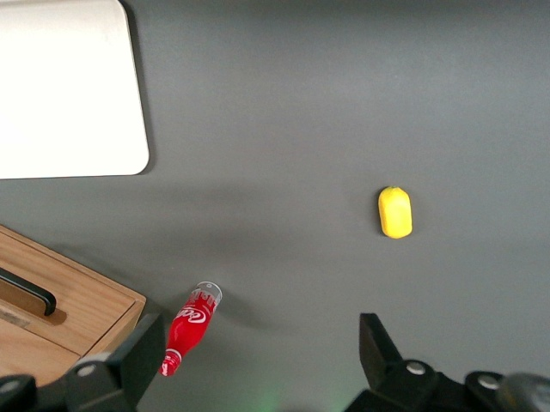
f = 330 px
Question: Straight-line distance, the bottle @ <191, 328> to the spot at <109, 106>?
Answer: ~370 mm

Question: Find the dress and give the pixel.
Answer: not visible

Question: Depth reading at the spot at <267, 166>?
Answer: ~531 mm

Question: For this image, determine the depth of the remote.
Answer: remote not found

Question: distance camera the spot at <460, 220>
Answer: ~527 mm

